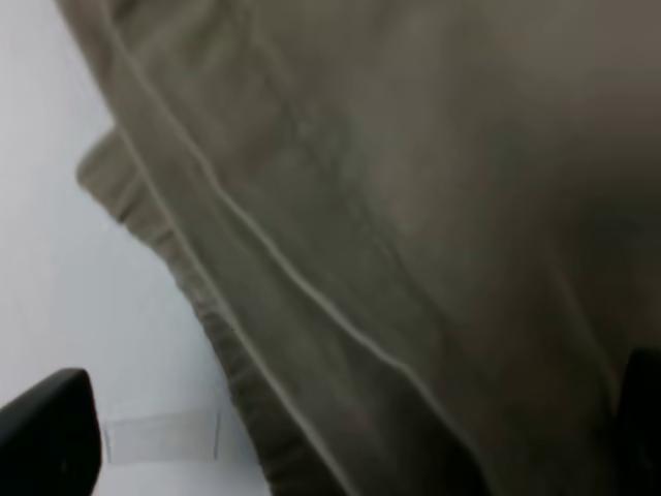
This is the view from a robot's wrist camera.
**Question:** Less than 25 centimetres between the lens and pixel (229, 429)? Return JSON.
**Answer:** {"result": true}

**Question:** Please determine how far apart pixel (58, 342) and pixel (120, 383) are. I need it in cm. Return JSON.
**Answer:** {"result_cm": 2.0}

**Question:** Work out how far pixel (171, 303) is from the camera's viewpoint. I need it in cm. Return JSON.
**Answer:** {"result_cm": 17.7}

**Question:** What's the depth of pixel (63, 269) in this frame? I need it in cm. Return JSON.
**Answer:** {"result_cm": 17.0}

